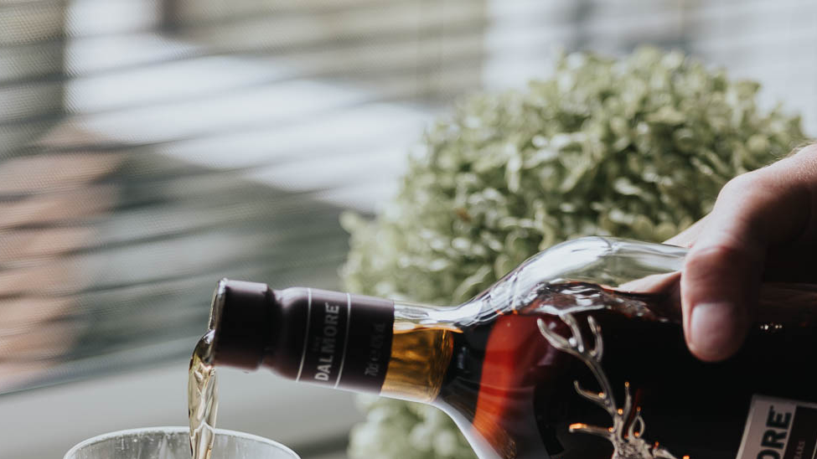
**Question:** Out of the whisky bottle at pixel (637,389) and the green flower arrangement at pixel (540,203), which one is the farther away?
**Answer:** green flower arrangement

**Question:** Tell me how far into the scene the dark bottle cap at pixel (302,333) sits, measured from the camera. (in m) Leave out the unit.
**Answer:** 0.730

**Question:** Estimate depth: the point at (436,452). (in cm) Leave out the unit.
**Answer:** 94.0

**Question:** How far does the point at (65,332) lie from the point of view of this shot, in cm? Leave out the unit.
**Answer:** 105.1

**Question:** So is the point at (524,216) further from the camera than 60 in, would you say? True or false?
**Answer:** False.

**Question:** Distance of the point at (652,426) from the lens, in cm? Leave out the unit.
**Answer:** 75.6

